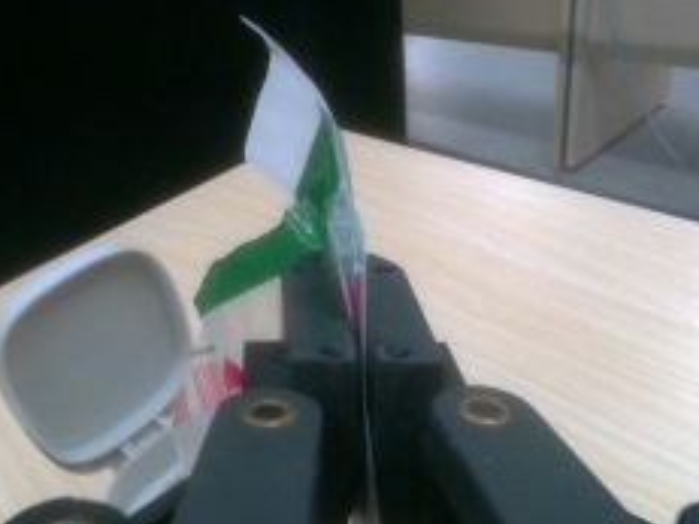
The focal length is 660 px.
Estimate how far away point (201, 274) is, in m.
0.541
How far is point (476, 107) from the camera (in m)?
2.244
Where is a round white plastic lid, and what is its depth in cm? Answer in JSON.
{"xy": [89, 337], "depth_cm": 24.4}
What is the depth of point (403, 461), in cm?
7.7
